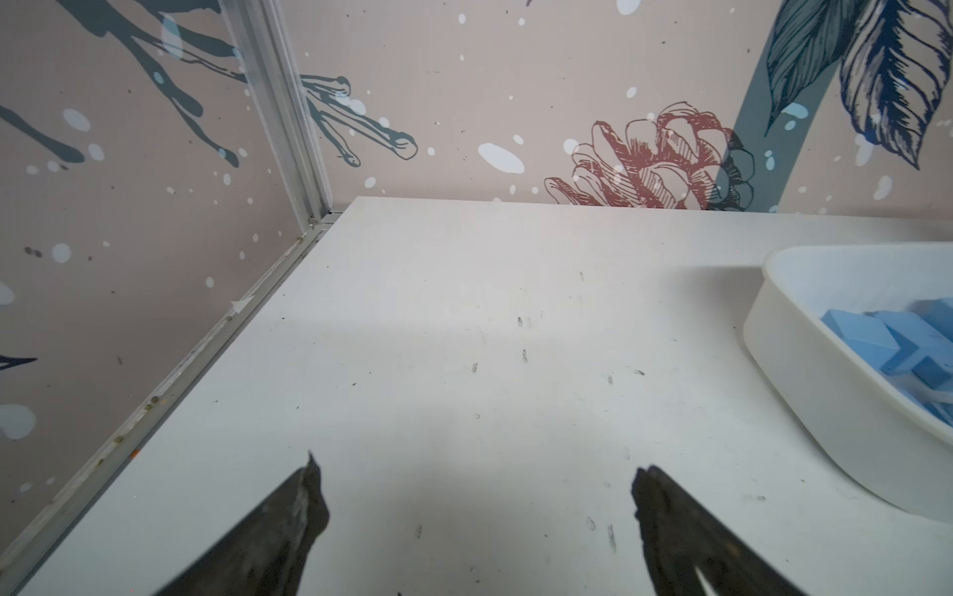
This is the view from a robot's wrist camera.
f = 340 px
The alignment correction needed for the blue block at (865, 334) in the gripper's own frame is 26.5cm right and 3.8cm down.
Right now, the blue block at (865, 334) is 29.7cm from the gripper tips.
